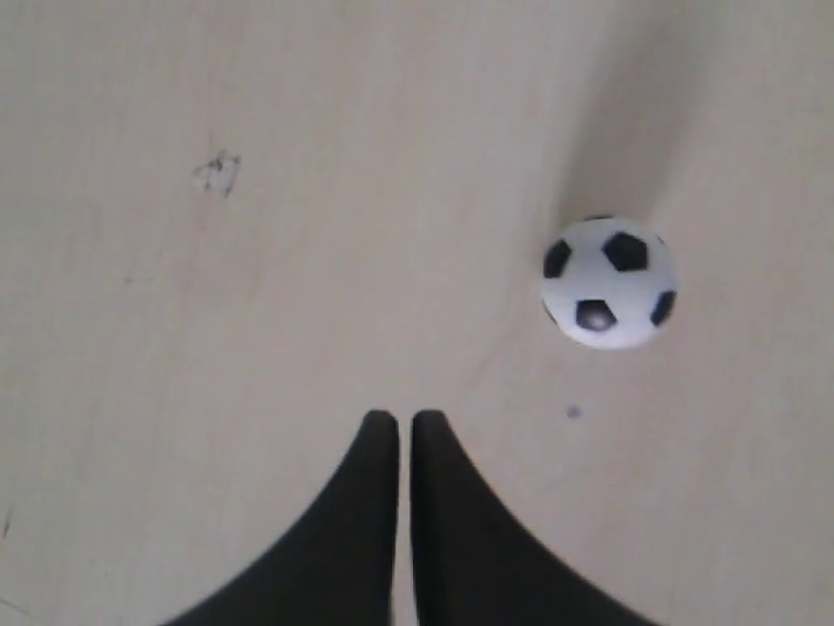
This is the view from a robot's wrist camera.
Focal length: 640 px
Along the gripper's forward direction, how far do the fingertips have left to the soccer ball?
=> About 47 mm.
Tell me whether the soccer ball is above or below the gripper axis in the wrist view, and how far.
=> 18 mm up.
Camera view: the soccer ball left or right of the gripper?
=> Right.
